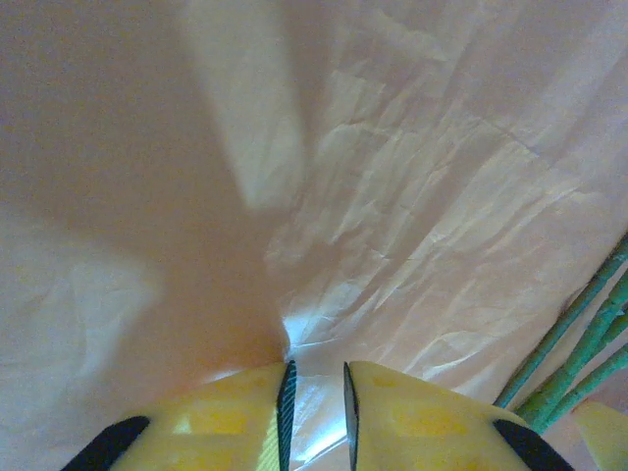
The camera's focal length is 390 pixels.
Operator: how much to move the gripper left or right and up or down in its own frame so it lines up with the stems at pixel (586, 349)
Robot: 10.8 centimetres to the right / 4.3 centimetres down
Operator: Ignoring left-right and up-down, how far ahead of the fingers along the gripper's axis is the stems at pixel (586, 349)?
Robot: 4.5 centimetres
